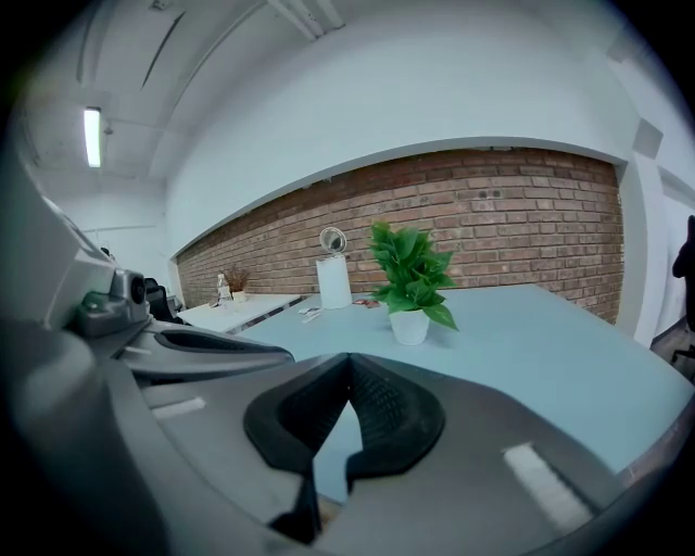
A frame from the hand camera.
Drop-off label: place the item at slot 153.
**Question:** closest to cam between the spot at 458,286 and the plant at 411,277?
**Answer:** The plant at 411,277 is closer.

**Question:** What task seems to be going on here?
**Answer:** Unclear; the empty gripper may be approaching tabletop items.

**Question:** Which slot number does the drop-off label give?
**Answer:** The label gives slot 153.

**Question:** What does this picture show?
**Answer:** It is a wide-angle view from a robot's gripper facing a light blue table with a leafy green plant in a white pot, in front of a brick wall.

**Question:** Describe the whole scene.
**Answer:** A grey gripper with black finger pads is in the foreground, over a light blue table that holds a green plant in a white pot and a white cylinder with a round, mirror-like object above it. Behind the table is a brick wall section framed by white walls, and another white table stands to the left. A tube light is lit on the ceiling.

